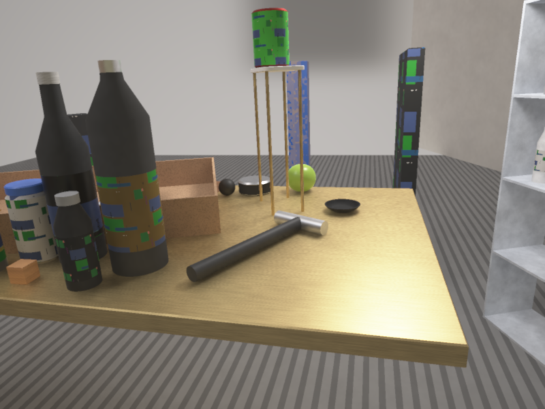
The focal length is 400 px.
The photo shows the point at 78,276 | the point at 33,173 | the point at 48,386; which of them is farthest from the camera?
the point at 48,386

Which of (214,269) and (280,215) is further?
(280,215)

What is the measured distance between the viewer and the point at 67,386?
55.15 inches

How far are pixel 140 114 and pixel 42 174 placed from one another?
195mm

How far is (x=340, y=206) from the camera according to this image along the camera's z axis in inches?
34.53

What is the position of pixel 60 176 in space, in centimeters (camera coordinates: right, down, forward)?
(-32.3, -4.3, 61.0)

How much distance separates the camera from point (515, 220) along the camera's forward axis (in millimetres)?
1566

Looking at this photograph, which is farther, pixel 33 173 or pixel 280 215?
pixel 33 173

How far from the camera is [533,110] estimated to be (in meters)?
1.441

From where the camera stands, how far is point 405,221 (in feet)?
2.554

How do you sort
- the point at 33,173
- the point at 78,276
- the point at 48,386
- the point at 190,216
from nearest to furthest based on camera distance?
the point at 78,276 < the point at 190,216 < the point at 33,173 < the point at 48,386

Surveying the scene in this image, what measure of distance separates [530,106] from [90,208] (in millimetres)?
1496

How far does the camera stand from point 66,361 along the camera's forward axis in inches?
60.24

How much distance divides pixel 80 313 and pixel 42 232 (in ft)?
0.632

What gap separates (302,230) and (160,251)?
26.8 cm

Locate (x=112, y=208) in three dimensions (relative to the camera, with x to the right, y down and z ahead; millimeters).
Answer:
(-230, 5, 575)

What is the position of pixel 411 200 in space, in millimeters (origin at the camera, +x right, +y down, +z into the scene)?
(316, -8, 905)

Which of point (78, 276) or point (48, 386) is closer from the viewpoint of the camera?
point (78, 276)

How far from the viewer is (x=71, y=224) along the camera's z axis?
21.37 inches

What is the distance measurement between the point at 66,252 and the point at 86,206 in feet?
0.363

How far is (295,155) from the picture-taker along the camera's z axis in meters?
2.505

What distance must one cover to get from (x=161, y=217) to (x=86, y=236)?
109 millimetres

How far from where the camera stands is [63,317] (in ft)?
1.789
